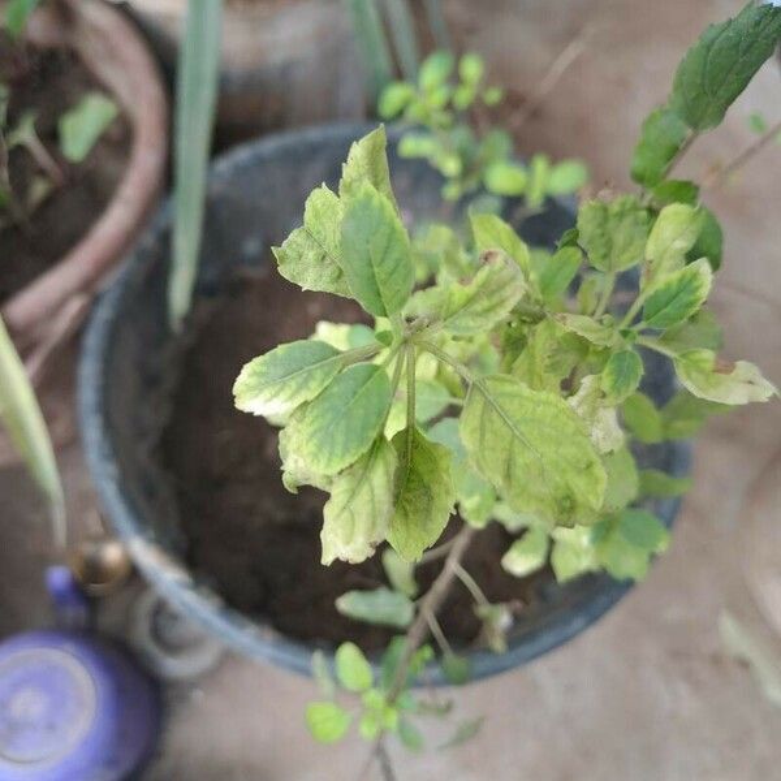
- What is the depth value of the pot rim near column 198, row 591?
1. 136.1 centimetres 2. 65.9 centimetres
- 2
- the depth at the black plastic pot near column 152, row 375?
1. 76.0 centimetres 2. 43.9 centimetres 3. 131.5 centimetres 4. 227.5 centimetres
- 1
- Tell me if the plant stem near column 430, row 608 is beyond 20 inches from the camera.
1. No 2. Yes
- 2
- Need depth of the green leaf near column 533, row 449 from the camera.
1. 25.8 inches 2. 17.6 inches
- 2
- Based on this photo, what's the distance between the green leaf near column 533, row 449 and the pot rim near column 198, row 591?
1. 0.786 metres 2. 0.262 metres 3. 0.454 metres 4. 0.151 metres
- 2
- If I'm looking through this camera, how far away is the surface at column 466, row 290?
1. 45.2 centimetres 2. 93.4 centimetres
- 1
